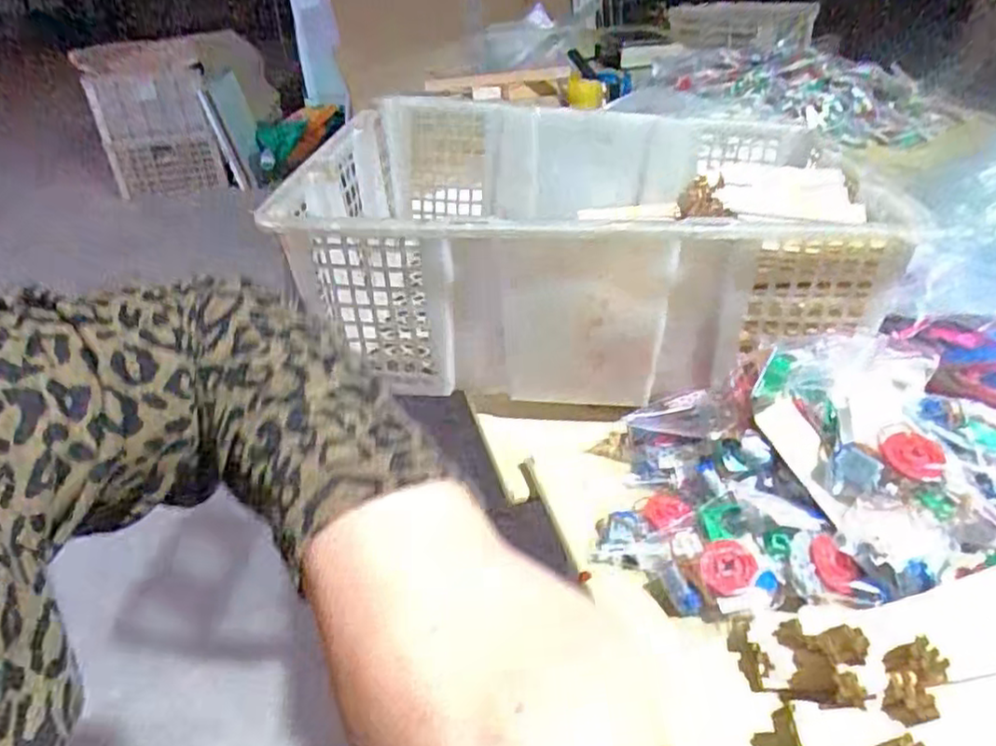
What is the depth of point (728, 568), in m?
0.408
